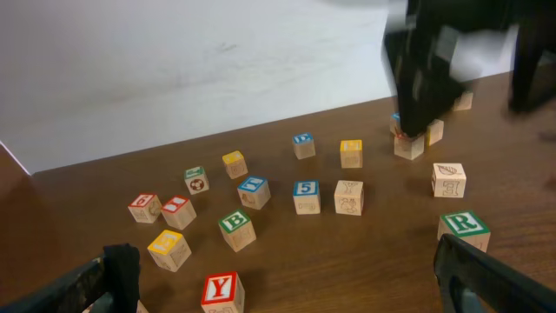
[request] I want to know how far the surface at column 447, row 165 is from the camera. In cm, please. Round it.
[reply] 33 centimetres from the camera.
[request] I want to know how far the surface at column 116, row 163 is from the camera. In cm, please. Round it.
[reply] 60 centimetres from the camera.
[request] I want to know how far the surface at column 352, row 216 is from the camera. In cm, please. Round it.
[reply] 34 centimetres from the camera.
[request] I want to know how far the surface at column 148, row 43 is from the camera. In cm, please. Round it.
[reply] 53 centimetres from the camera.
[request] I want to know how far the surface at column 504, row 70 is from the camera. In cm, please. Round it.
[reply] 61 centimetres from the camera.
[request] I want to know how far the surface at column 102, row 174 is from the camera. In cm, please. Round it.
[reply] 56 centimetres from the camera.
